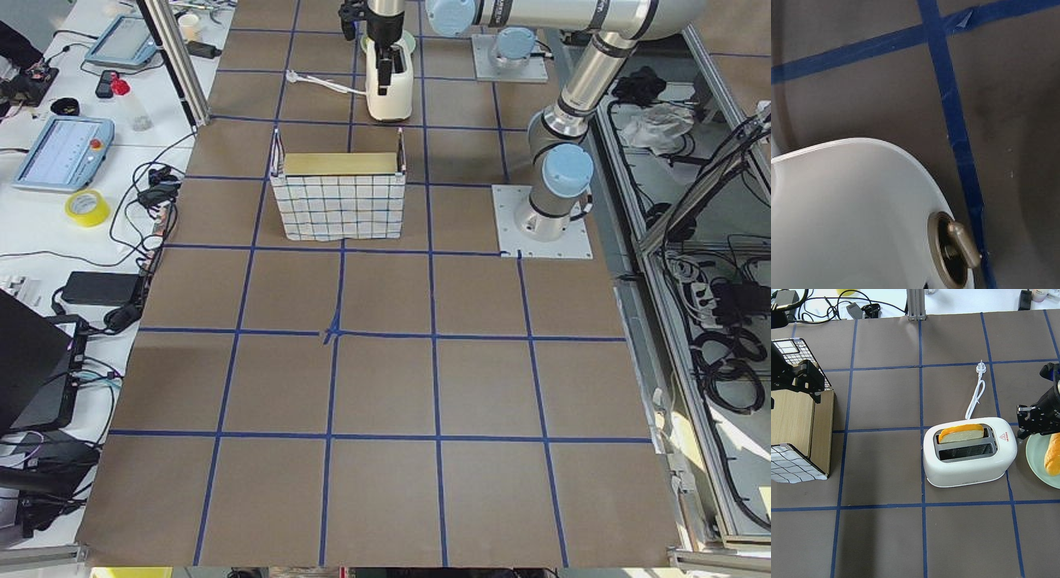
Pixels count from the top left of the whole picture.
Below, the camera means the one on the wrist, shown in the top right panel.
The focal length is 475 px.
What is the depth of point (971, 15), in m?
0.242
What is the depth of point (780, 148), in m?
0.295
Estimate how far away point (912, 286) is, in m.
0.191
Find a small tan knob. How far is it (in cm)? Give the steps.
Location: (949, 251)
Opposite edges: (939, 212), (965, 285)
Size in the image = √((965 − 939)² + (285 − 212)²) = 77 px
Physical size ≈ 3.8 cm
Distance from the camera = focal length × physical size ÷ size in the image = 475 × 3.8 ÷ 77 = 23.4 cm
